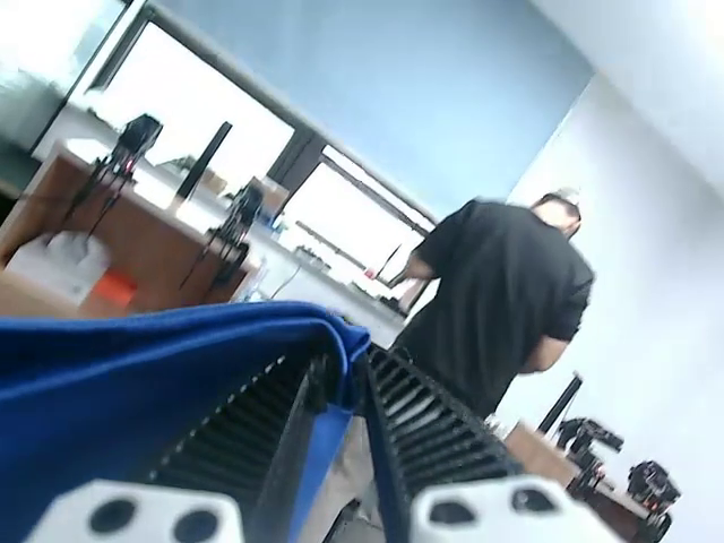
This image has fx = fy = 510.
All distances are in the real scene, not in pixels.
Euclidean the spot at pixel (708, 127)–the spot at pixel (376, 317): 7 ft.
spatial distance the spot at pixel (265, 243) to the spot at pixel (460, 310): 6 ft.
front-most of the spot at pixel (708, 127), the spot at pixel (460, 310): The spot at pixel (460, 310).
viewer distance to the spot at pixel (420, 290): 10 ft.
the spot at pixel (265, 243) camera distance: 9 ft.
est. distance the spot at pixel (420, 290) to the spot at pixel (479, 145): 3 ft.
